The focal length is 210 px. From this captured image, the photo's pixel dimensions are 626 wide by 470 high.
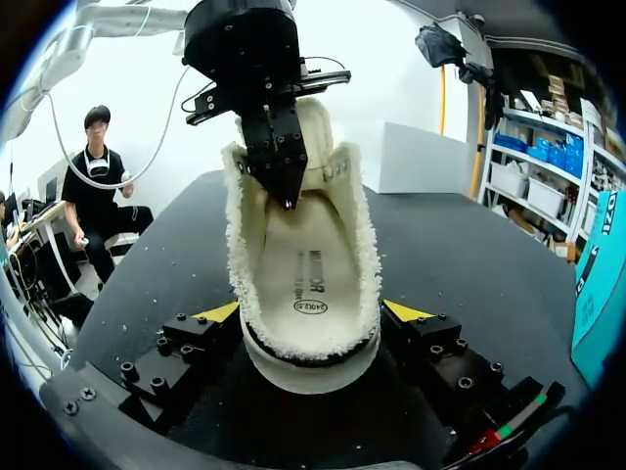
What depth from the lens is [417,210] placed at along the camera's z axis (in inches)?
12.45

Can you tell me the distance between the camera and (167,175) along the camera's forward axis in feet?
3.957

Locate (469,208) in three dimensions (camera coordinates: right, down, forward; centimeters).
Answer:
(33.0, -5.3, 34.9)

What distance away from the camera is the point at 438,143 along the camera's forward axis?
0.367 meters

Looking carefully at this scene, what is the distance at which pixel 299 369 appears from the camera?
0.070m

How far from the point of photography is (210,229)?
0.236m

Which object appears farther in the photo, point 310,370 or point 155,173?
point 155,173

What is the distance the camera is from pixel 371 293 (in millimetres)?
84

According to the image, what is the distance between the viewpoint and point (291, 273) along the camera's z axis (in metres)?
0.134

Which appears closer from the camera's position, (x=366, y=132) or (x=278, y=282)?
(x=278, y=282)

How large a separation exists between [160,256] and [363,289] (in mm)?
210

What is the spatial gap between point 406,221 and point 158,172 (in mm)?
1633

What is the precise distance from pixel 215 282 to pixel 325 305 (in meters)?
0.098

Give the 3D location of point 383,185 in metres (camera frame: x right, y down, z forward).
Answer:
(0.136, -0.093, 0.384)

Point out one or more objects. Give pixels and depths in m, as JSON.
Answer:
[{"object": "shoe", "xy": [308, 275], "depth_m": 0.133}, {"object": "tongue", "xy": [290, 196], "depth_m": 0.152}]

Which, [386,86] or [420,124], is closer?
[386,86]

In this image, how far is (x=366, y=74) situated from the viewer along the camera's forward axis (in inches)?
46.03

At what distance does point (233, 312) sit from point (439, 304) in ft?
0.479
